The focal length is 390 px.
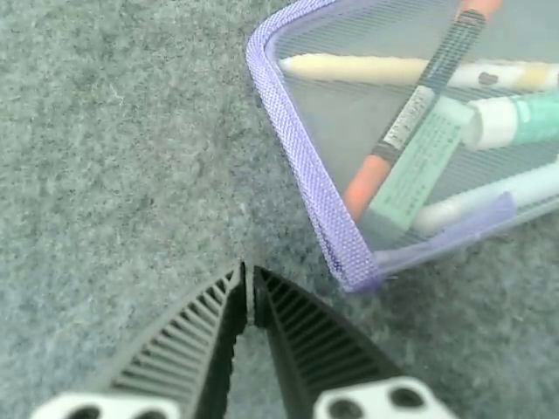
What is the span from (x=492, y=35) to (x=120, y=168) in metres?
0.172

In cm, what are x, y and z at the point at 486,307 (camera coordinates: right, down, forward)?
(7.6, 3.6, 14.5)

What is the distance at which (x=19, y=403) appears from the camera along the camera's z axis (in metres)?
0.143

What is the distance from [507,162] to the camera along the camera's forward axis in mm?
154

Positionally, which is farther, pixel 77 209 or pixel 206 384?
pixel 77 209

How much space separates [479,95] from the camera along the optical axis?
16.3 centimetres

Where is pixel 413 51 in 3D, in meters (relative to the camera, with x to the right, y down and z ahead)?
(0.060, -0.070, 0.174)

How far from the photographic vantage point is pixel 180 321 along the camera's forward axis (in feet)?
0.330

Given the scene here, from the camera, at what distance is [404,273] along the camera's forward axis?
15.0 cm

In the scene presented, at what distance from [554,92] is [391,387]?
0.478 ft

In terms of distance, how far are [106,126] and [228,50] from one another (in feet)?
0.212

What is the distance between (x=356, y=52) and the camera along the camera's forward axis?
17.5 cm

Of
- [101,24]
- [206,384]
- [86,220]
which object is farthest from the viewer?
[101,24]

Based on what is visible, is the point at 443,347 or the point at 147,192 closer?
the point at 443,347

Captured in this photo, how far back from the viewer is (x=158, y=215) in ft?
0.527

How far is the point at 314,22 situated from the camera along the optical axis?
18.0 cm

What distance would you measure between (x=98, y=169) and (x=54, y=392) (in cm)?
8.7

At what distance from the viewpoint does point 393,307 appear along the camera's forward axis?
0.146 metres

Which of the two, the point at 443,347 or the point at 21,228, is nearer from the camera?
the point at 443,347

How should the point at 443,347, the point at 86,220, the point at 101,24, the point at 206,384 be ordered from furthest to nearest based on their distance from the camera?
1. the point at 101,24
2. the point at 86,220
3. the point at 443,347
4. the point at 206,384

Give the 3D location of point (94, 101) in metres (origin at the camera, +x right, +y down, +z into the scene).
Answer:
(-0.082, -0.048, 0.177)

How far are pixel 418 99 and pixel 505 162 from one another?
1.64 inches

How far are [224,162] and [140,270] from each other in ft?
0.179
